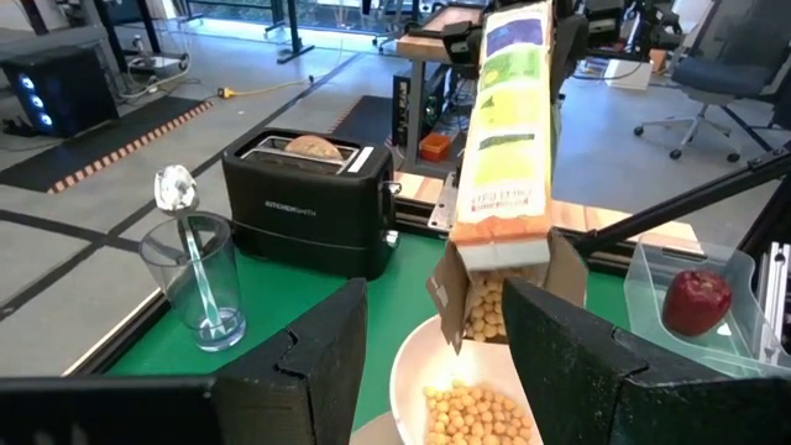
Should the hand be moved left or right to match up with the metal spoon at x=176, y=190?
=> left
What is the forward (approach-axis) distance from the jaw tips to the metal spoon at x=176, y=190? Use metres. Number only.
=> 0.323
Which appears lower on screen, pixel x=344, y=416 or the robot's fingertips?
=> pixel x=344, y=416
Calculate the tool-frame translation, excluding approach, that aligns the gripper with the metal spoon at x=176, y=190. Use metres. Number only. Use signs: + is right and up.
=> -0.255, -0.056
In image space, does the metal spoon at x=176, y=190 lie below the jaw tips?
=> no
